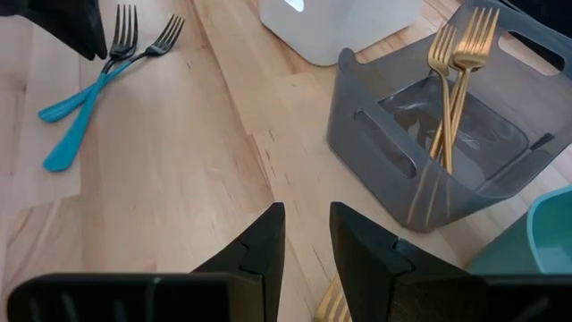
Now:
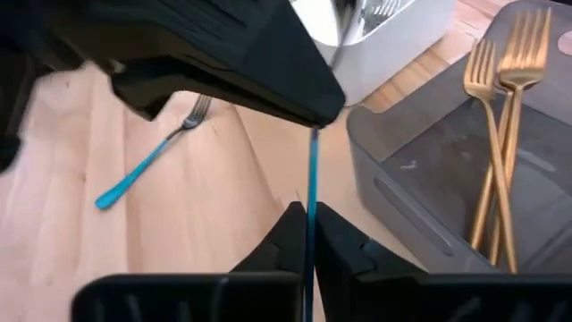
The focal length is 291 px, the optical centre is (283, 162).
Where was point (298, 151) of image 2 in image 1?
[273, 97]
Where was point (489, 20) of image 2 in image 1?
[444, 21]
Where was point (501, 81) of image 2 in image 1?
[455, 62]
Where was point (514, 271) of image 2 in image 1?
[447, 209]
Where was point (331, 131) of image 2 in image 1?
[305, 84]
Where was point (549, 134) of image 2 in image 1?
[479, 115]
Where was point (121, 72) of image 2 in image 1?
moved
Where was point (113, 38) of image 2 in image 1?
moved
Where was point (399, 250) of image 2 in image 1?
[360, 188]
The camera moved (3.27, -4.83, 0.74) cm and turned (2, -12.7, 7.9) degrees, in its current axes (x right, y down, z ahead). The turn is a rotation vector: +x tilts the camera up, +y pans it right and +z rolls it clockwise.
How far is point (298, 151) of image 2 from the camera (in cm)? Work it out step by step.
Same point in image 1: (273, 97)
Lens distortion: small
Without the rotation = (273, 97) rotated by (-2, 12.7, -7.9) degrees = (329, 104)
Shift in y = 104 - 151 = -47 px
Pixels from centre = 104 - 162 = -58 px
Depth = (focal length * move down - pixels from centre * move ahead) / shift = (291 * (-4.83) - (-58) * 0.74) / (-47) = (-1405.53 - (-42.92)) / (-47) = -1362.61 / (-47) = 29.0 cm
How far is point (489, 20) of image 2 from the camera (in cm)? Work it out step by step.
Same point in image 1: (444, 21)
Lens distortion: small
Without the rotation = (444, 21) rotated by (-2, 12.7, -7.9) degrees = (512, -16)
Shift in y = -16 - 20 = -36 px
Pixels from centre = -16 - 162 = -178 px
Depth = (focal length * move down - pixels from centre * move ahead) / shift = (291 * (-4.83) - (-178) * 0.74) / (-36) = (-1405.53 - (-131.72)) / (-36) = -1273.81 / (-36) = 35.4 cm
